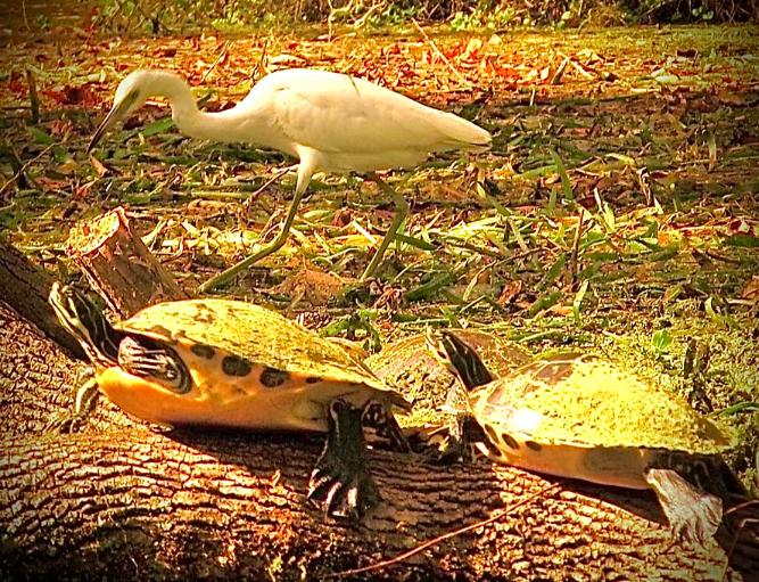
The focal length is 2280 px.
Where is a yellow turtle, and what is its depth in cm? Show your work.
Position in the image: (238, 382)
Edge pixels: (50, 303), (402, 443)
Apparent size = √((402 - 50)² + (443 - 303)²) = 379 px
True size ≈ 32.6 cm
Depth = focal length × true size / apparent size = 2280 × 32.6 / 379 = 196.1 cm
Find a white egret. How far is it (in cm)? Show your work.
Position in the image: (310, 130)
Edge pixels: (112, 109), (487, 144)
Apparent size = √((487 - 112)² + (144 - 109)²) = 377 px
True size ≈ 48.4 cm
Depth = focal length × true size / apparent size = 2280 × 48.4 / 377 = 292.7 cm
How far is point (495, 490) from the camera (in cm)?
196.0
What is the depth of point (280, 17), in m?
2.781
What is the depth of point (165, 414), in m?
1.975
